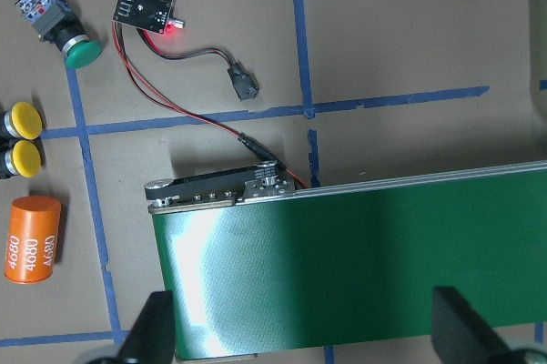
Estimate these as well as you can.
Given the gripper's current pointing direction, how far ahead of the fingertips is the yellow-capped button at (25, 120)? Use millimeters. 268 mm
Relative to the gripper, how far over to the left or right is the yellow-capped button at (25, 120)? Use millimeters. 256 mm to the left
in gripper frame, up/down to the yellow-capped button at (25, 120)? Use millimeters. 54 mm up
